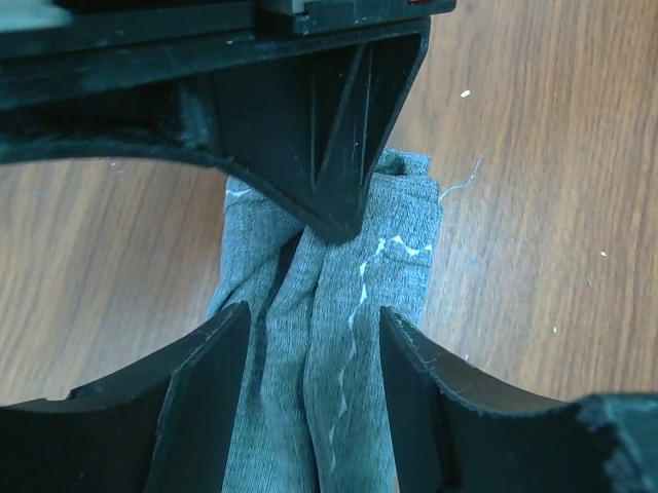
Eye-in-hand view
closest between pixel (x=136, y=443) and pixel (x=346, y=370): pixel (x=136, y=443)
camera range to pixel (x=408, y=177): 0.174 m
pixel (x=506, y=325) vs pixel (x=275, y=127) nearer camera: pixel (x=275, y=127)
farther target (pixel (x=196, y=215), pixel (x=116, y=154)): pixel (x=196, y=215)
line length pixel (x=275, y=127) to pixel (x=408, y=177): 0.089 m
